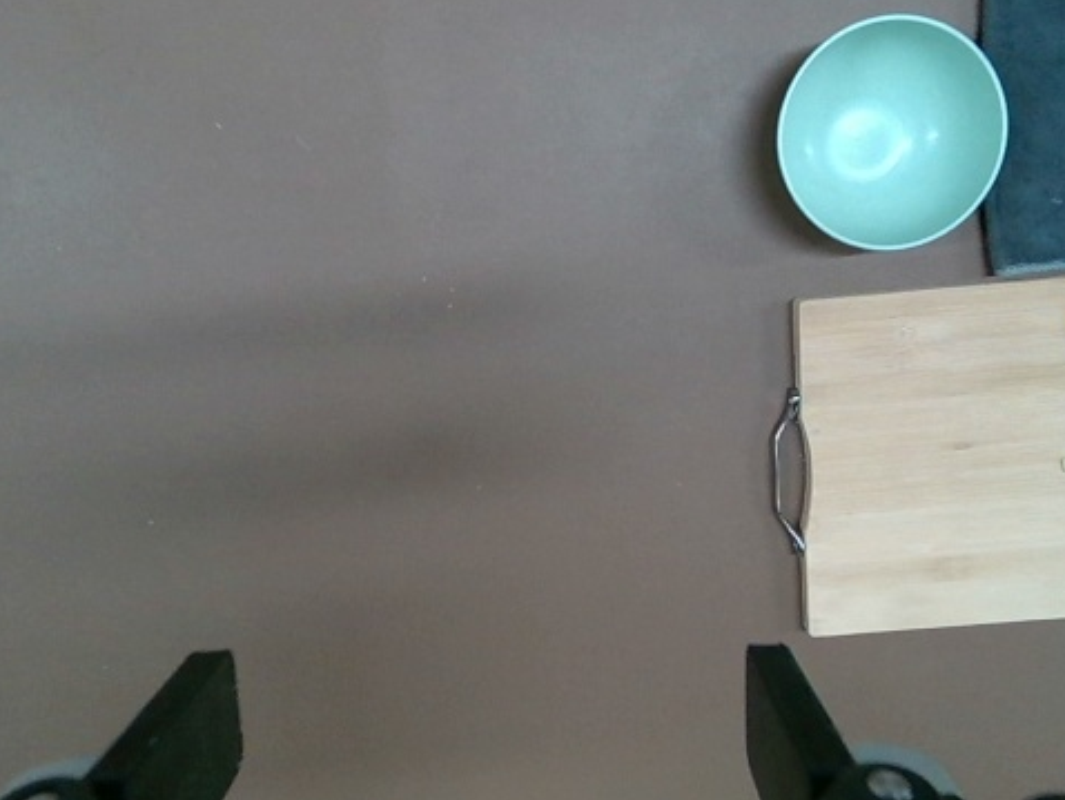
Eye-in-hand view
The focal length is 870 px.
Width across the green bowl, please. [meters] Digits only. 0.129
